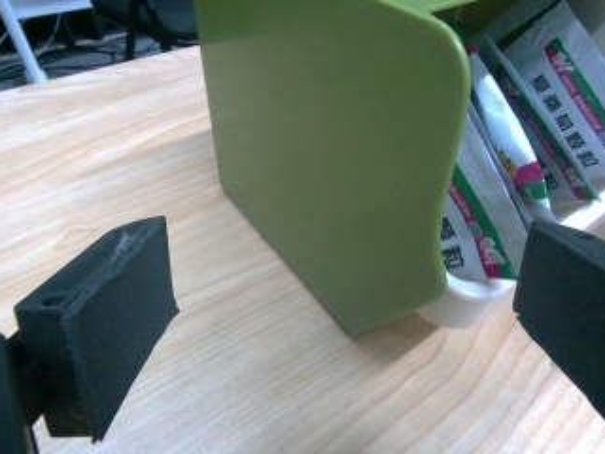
Q: Tell me if pixel 273,271 is beyond 9 centimeters from the camera.
A: Yes.
Q: How far would I have to move to get from pixel 87,235 to pixel 524,375 in a straight line? Roughly is fine.
A: 21 centimeters.
Q: Checking: how far is pixel 579,210 from pixel 288,235? Roughly is fine.
A: 11 centimeters.
Q: Of pixel 87,235 and pixel 288,235, which is a longer way from the camera?
A: Pixel 87,235.
Q: Checking: how far is pixel 339,296 from my camera right now? Roughly is fine.
A: 17 centimeters.
Q: For this image, is the camera closer to pixel 579,210 or not, when compared with pixel 522,392?
A: Yes.
